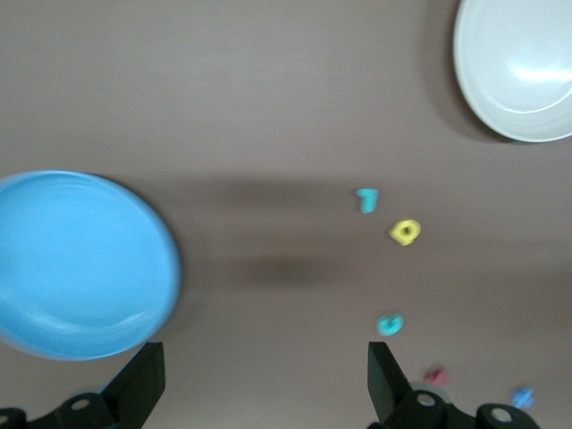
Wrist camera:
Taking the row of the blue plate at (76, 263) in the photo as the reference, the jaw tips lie below it.
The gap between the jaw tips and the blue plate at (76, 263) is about 28 centimeters.
